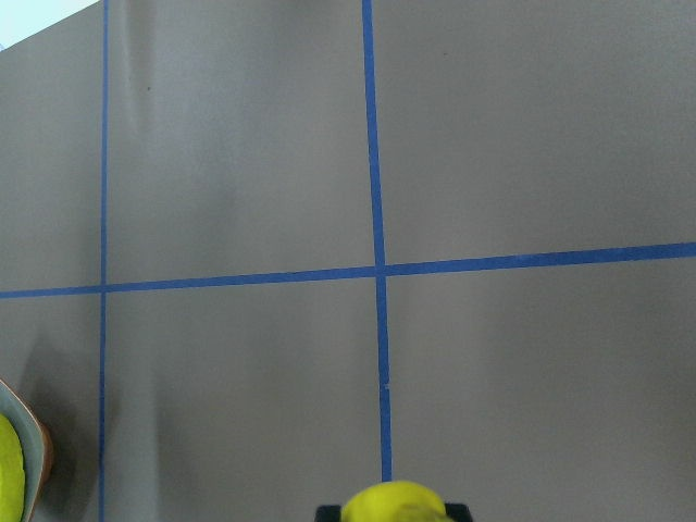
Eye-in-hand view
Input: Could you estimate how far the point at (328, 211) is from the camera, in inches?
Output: 19 in
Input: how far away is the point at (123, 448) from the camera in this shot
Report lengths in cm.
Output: 62 cm
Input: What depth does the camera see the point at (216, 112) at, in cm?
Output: 57 cm
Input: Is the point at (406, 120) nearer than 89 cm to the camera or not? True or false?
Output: True
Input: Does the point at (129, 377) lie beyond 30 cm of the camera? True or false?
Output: True
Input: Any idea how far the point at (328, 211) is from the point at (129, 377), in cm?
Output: 34 cm
